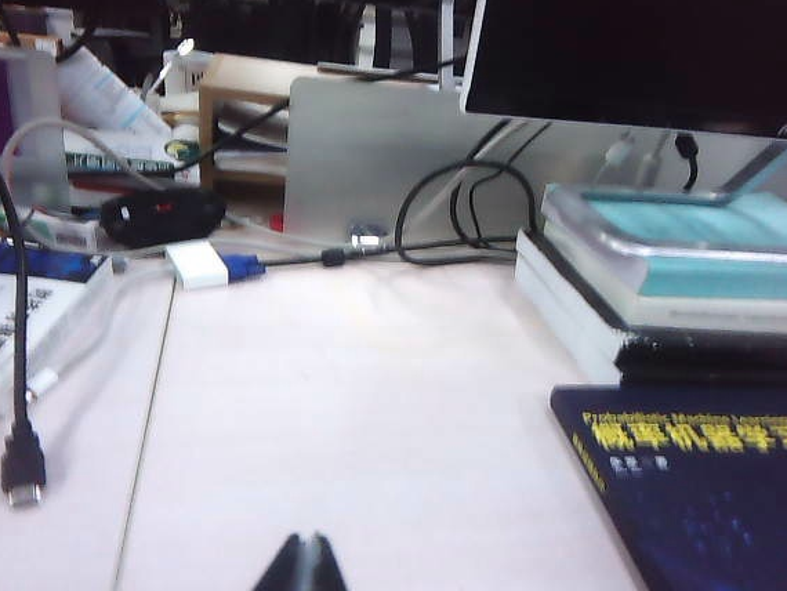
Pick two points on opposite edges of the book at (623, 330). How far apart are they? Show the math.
Physical size ≈ 20.6 cm
Edges: (521, 289), (756, 383)
Size in pixels = sqrt((756 - 521)^2 + (383 - 289)^2) = 253 px
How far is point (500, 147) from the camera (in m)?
0.608
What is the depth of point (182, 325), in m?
0.485
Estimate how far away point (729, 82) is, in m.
0.457
